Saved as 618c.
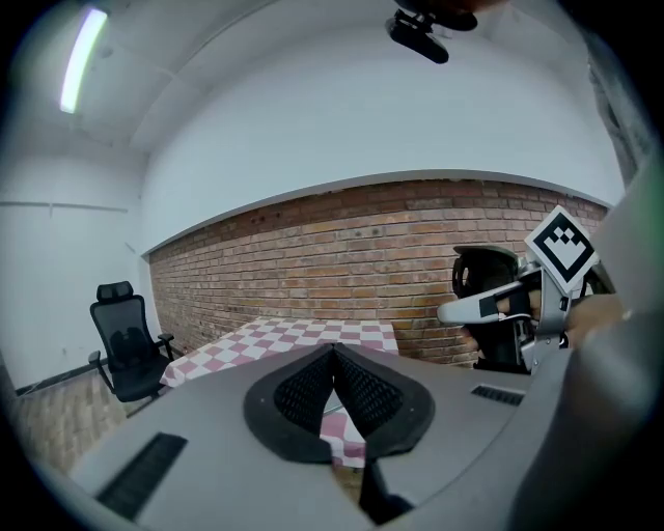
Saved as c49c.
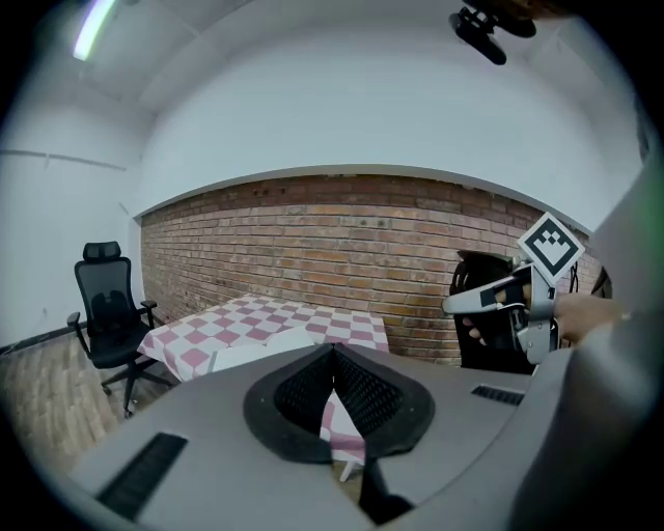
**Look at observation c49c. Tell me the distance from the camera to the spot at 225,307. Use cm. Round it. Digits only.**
68

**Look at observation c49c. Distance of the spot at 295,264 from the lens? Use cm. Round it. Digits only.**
84

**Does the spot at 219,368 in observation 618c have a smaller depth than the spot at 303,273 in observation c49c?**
Yes.

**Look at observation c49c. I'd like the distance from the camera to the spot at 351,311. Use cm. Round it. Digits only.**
78

